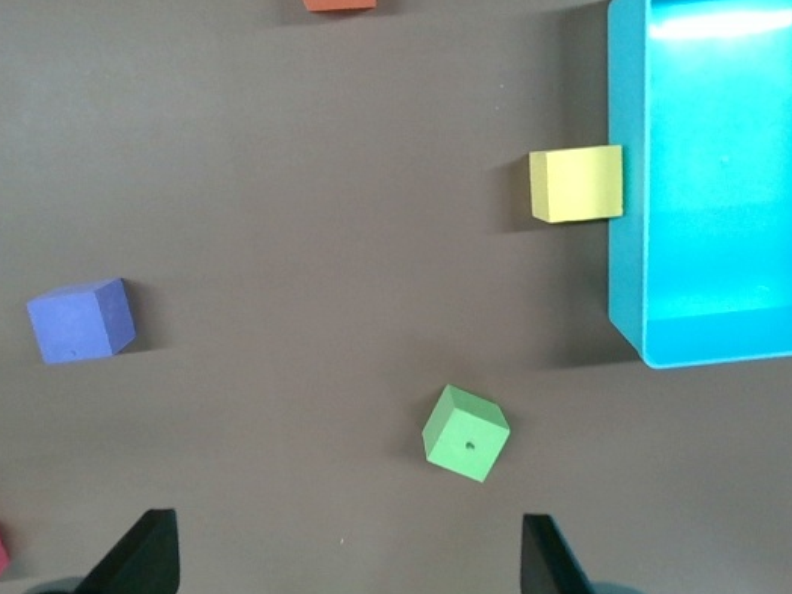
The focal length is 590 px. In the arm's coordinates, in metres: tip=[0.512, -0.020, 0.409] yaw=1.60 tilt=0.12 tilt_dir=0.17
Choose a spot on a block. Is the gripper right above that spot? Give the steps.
Block: at (466, 431)
Where the gripper would land: (370, 276)
Offset right in the picture ~ 0.087 m
Offset up in the picture ~ -0.139 m
Picture right, in the arm's axes = (cos(yaw), sin(yaw)) = (cos(1.60), sin(1.60)) = (-0.029, 1.000)
Picture up, in the arm's axes = (-sin(yaw), cos(yaw)) = (-1.000, -0.029)
Move = offset right * picture right + offset up * picture up = 0.087 * (-0.029, 1.000) + (-0.139) * (-1.000, -0.029) = (0.136, 0.091) m
New position = tip + move = (0.512, -0.020) + (0.136, 0.091) = (0.648, 0.071) m
Length of the move = sqrt(0.136**2 + 0.091**2) = 0.164 m
Lined up (within 0.02 m)? 0.164 >= 0.02, so no
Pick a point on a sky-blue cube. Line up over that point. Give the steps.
Sky-blue cube: at (82, 322)
Where the gripper would land: (370, 276)
Offset right in the picture ~ -0.254 m
Offset up in the picture ~ -0.027 m
Picture right, in the arm's axes = (cos(yaw), sin(yaw)) = (cos(1.60), sin(1.60)) = (-0.029, 1.000)
Picture up, in the arm's axes = (-sin(yaw), cos(yaw)) = (-1.000, -0.029)
Move = offset right * picture right + offset up * picture up = -0.254 * (-0.029, 1.000) + (-0.027) * (-1.000, -0.029) = (0.034, -0.253) m
New position = tip + move = (0.512, -0.020) + (0.034, -0.253) = (0.546, -0.273) m
Length of the move = sqrt(0.034**2 + (-0.253)**2) = 0.255 m
Lined up before moving (within 0.02 m)? 0.255 >= 0.02, so no
